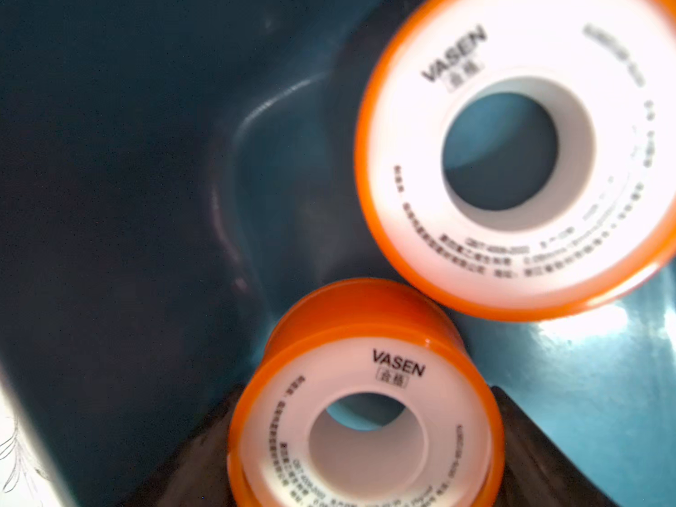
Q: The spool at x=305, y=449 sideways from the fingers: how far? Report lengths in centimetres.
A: 1.5 cm to the left
